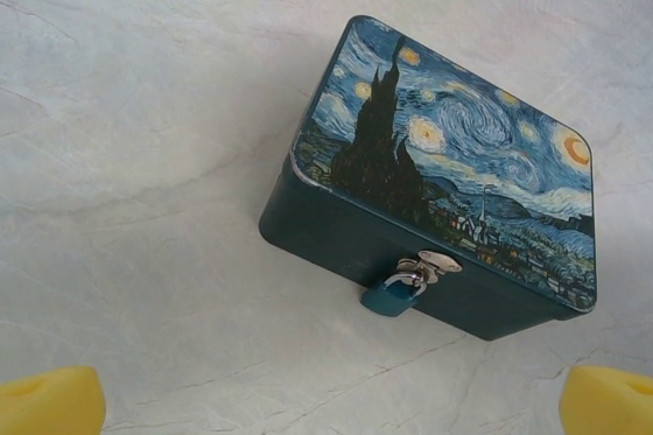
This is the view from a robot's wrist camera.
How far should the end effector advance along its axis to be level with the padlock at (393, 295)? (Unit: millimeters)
138 mm
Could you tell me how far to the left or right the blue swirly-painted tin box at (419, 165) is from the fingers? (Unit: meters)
0.045 m to the right
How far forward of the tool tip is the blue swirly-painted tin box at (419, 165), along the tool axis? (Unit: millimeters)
149 mm
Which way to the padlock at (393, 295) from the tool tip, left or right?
right
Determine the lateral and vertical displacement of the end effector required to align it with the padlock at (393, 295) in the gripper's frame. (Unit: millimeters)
35 mm to the right / 75 mm down
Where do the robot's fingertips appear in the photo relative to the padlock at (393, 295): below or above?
below
